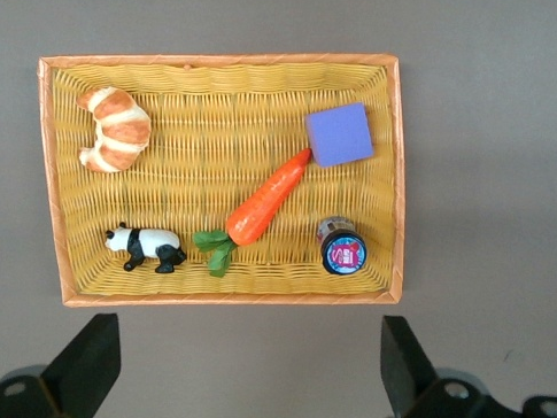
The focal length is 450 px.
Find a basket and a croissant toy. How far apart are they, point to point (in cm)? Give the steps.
Basket: pixel (226, 114), depth ≈ 54.4 cm
Croissant toy: pixel (122, 122), depth ≈ 49.7 cm
Difference in the image plane ≈ 11.3 cm
Depth difference = 54.4 - 49.7 = 4.7 cm
Distance = sqrt(difference in the image plane^2 + depth difference^2) = sqrt(11.3^2 + 4.7^2) = 12.2 cm
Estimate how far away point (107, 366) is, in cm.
14.2
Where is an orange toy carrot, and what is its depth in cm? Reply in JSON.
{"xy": [247, 223], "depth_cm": 51.9}
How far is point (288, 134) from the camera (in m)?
0.548
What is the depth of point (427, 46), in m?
0.543
